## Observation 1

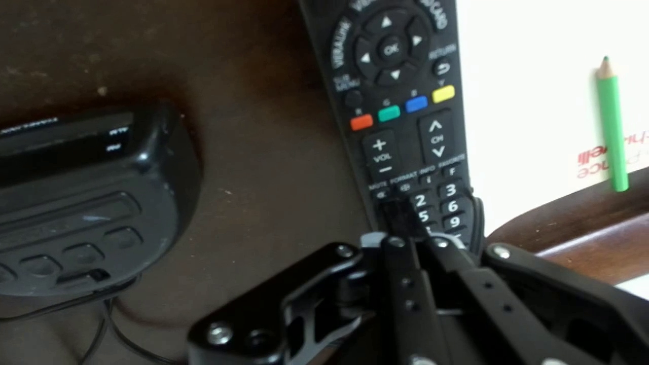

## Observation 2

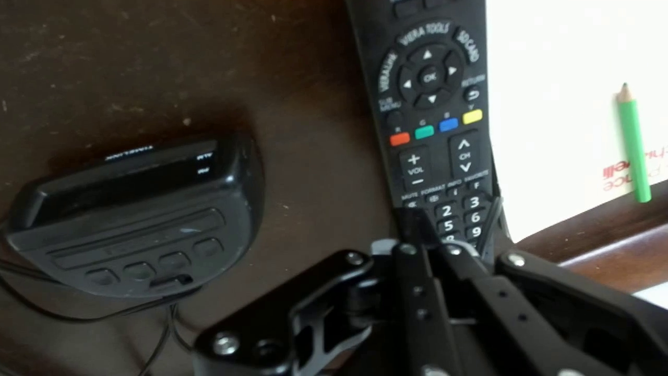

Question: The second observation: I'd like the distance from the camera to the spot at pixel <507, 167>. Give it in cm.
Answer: Approx. 20.2 centimetres.

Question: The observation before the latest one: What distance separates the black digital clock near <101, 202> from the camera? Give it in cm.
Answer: Approx. 12.3 centimetres.

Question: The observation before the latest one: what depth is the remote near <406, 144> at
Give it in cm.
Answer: Approx. 14.7 centimetres.

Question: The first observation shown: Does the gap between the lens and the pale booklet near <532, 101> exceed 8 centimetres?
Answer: Yes.

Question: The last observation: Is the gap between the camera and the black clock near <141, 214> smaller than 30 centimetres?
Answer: Yes.

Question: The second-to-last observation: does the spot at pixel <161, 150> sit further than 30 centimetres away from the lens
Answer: No.

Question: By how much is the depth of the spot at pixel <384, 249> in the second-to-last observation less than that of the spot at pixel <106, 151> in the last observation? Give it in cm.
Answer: 5.3 centimetres.

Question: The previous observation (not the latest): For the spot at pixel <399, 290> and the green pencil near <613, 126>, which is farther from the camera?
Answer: The green pencil near <613, 126>.

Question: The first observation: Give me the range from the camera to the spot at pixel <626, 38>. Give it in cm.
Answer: Approx. 15.5 centimetres.

